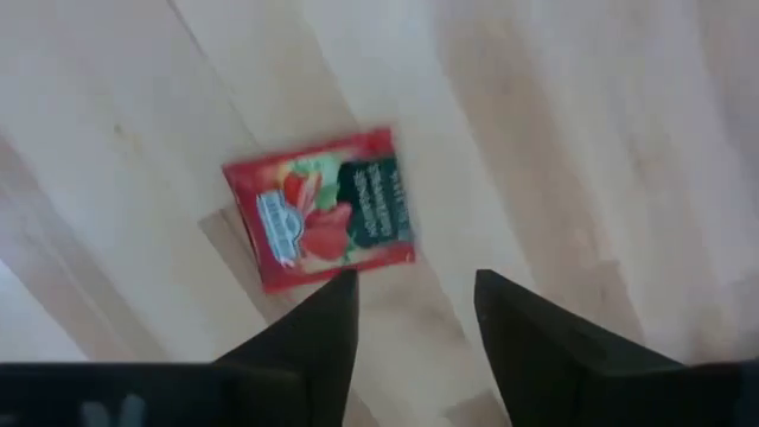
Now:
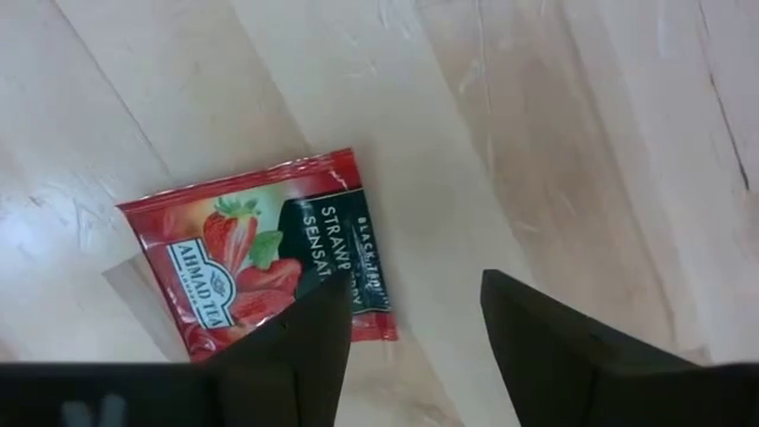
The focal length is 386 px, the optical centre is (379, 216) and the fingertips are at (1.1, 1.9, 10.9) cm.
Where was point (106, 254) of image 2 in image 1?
[203, 206]
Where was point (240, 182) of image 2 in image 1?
[310, 150]
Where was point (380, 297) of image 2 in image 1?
[403, 230]
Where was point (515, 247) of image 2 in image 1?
[494, 191]
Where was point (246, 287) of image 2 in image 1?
[311, 225]
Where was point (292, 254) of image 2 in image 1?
[345, 200]
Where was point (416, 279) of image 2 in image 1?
[429, 215]
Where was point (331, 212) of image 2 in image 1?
[373, 170]
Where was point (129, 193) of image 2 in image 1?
[226, 159]
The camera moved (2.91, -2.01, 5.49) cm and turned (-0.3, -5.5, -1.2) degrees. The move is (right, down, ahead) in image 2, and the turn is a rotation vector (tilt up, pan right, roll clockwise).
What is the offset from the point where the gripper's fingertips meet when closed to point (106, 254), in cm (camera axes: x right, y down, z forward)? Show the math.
In image 1: (203, 206)
Lens distortion: small
Without the rotation = (203, 206) rotated by (0.3, 5.5, 1.2) degrees = (246, 201)
Parallax in x = 246 - 106 = 140 px
Pixels from centre = 246 - 379 = -133 px
Depth = (focal length * move right - pixels from centre * move ahead) / parallax = (386 * 2.91 - (-133) * 5.49) / 140 = (1123.26 - (-730.17)) / 140 = 1853.43 / 140 = 13.2 cm
Right of the camera ~ -9.5 cm
Down from the camera ~ 1.3 cm
From the fingertips = (right, down, depth) - fingertips = (-9.5, 1.3, 13.2) - (1.1, 1.9, 10.9) = (-10.6, -0.6, 2.3) cm
If I closed now, would that point be between the fingertips? no
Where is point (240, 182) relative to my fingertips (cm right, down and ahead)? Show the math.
In image 1: (310, 150)
Lens distortion: small
Without the rotation = (310, 150) rotated by (0.3, 5.5, 1.2) degrees = (349, 148)
Parallax in x = 349 - 240 = 109 px
Pixels from centre = 349 - 379 = -30 px
Depth = (focal length * move right - pixels from centre * move ahead) / parallax = (386 * 2.91 - (-30) * 5.49) / 109 = (1123.26 - (-164.7)) / 109 = 1287.96 / 109 = 11.8 cm
Right of the camera = (x - centre x) * depth / focal length = (240 - 379) * 11.8 / 386 = -4.2 cm
Down from the camera = (y - centre y) * depth / focal length = (182 - 216) * 11.8 / 386 = -1.0 cm
From the fingertips = (right, down, depth) - fingertips = (-4.2, -1.0, 11.8) - (1.1, 1.9, 10.9) = (-5.3, -2.9, 0.9) cm
If I closed now, would that point be between the fingertips? no
